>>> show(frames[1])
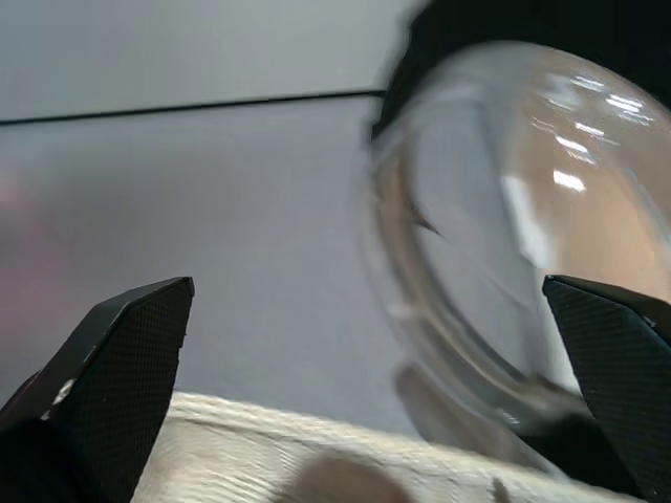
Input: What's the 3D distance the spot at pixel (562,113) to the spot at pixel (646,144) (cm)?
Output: 5.0cm
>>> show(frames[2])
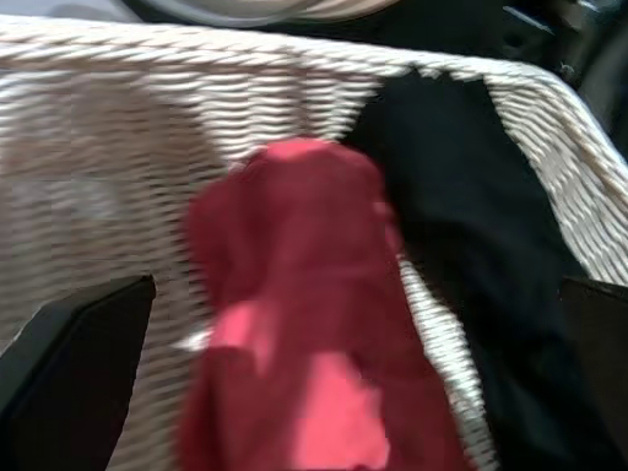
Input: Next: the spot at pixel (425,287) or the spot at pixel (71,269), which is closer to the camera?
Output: the spot at pixel (71,269)
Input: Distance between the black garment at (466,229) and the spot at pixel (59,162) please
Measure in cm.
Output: 18.0cm
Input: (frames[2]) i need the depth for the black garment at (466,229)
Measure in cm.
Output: 23.1cm
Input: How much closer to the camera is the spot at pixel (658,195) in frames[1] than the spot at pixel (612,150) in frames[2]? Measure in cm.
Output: 9.2cm
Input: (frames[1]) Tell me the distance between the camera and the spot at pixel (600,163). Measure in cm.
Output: 23.2cm
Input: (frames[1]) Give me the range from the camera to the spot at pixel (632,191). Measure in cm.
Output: 22.1cm
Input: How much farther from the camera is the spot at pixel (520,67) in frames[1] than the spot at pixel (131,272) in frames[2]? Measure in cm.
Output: 5.2cm
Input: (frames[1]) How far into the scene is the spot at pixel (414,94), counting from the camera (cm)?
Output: 33.3cm
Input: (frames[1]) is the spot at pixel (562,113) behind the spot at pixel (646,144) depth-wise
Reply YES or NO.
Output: YES
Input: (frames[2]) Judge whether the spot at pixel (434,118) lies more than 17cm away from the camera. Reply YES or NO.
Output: YES
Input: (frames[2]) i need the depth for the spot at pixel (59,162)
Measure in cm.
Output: 18.7cm
